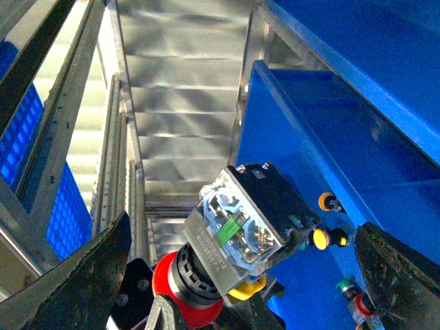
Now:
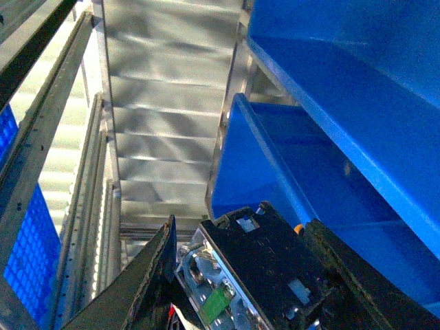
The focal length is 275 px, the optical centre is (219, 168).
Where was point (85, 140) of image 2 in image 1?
[106, 121]
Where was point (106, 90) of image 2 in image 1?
[122, 70]
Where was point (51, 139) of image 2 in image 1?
[75, 118]
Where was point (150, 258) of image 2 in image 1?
on the gripper
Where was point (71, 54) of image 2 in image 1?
[87, 33]
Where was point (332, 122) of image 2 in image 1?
[362, 76]
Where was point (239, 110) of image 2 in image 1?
[259, 77]
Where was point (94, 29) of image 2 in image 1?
[106, 8]
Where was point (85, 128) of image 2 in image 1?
[105, 109]
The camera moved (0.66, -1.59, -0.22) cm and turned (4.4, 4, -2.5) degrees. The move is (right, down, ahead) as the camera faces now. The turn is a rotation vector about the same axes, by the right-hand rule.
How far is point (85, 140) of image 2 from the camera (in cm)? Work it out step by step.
Same point in image 1: (106, 121)
Lens distortion: small
With the camera's turn undone = (106, 121) rotated by (-4.4, -4, 2.5) degrees = (86, 136)
Shift in y = 136 - 140 = -4 px, too small to triangulate
Depth: about 91.3 cm
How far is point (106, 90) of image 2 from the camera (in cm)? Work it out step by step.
Same point in image 1: (122, 70)
Lens distortion: small
With the camera's turn undone = (122, 70) rotated by (-4.4, -4, 2.5) degrees = (107, 86)
Shift in y = 86 - 90 = -4 px, too small to triangulate
Depth: about 107.1 cm
